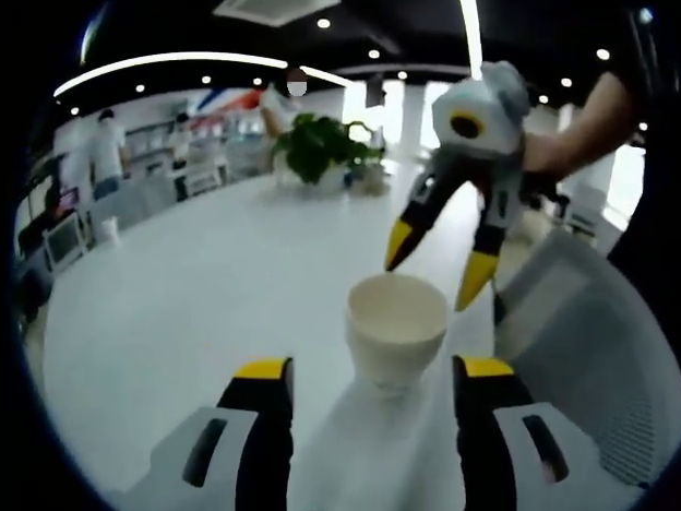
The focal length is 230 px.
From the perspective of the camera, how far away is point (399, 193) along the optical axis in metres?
0.862

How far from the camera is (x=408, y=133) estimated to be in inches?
175.41

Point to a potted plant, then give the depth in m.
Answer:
(317, 150), 0.702 m

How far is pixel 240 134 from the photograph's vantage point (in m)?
4.002

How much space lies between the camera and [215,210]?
73.0 centimetres

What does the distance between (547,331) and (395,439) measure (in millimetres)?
224

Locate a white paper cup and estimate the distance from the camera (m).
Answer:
(397, 325), 0.166 m

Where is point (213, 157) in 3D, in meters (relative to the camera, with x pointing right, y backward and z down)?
(-1.617, -2.401, -1.201)

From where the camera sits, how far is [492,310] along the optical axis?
28.8cm

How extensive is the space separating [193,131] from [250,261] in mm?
4777

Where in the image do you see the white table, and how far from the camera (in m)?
(213, 296), 0.331 m

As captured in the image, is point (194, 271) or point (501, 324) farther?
point (194, 271)

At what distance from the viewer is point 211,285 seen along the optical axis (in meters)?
0.355

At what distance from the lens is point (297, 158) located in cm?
74.4

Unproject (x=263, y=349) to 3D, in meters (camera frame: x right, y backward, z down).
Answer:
(-0.093, -0.248, 0.110)

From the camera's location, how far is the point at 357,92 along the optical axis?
4.466 m

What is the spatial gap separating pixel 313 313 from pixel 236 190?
910 millimetres

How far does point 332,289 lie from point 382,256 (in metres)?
0.136

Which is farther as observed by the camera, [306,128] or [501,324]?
[306,128]

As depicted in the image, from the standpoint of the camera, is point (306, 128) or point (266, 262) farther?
point (306, 128)
